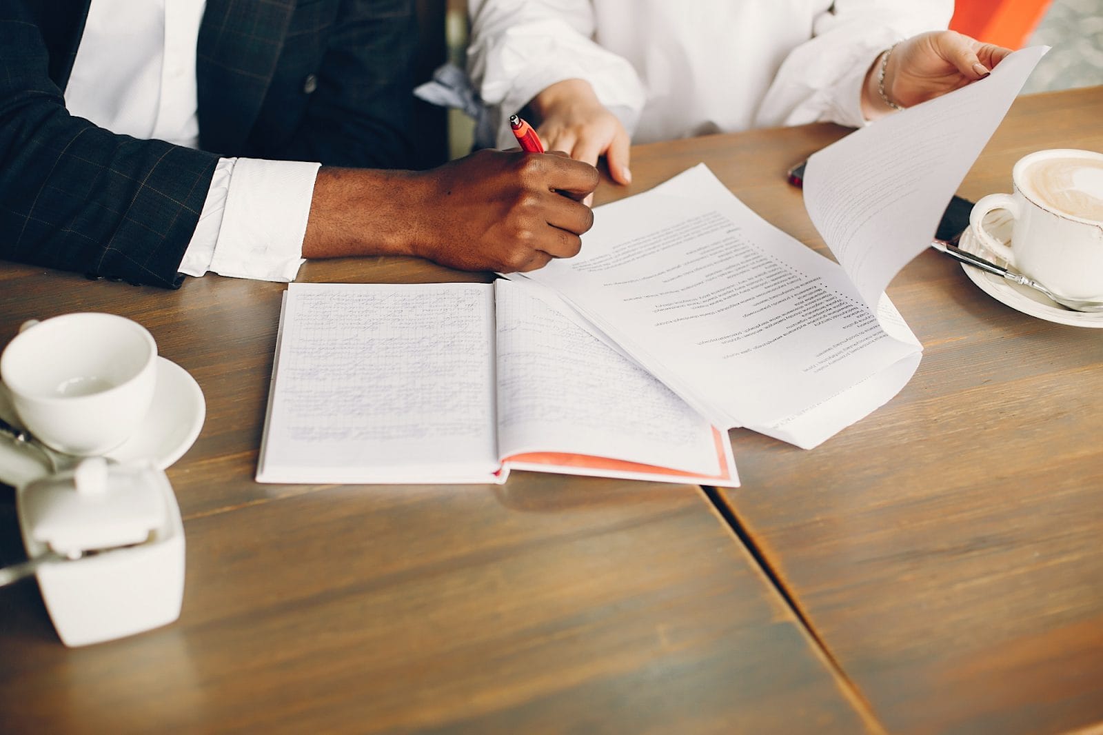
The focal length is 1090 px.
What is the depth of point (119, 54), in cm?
100.9
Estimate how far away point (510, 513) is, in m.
0.655
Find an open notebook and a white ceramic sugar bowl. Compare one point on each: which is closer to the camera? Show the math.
Open notebook: at (468, 393), depth ≈ 71.4 cm
White ceramic sugar bowl: at (104, 547), depth ≈ 56.3 cm
Compare the depths: 56.3 < 71.4
Closer to the camera: white ceramic sugar bowl
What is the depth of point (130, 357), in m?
0.626
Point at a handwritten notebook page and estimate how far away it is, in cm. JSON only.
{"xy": [383, 385], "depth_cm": 71.5}
